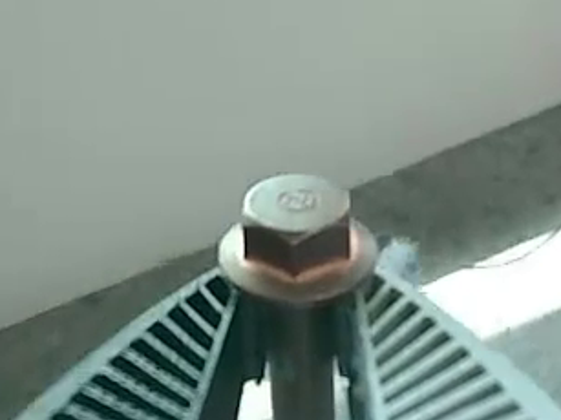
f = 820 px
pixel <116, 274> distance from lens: 20.5 inches
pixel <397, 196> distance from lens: 20.5 inches
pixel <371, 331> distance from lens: 4.4 inches
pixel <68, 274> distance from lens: 20.1 inches
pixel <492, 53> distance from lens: 20.5 inches
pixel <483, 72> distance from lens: 20.7 inches
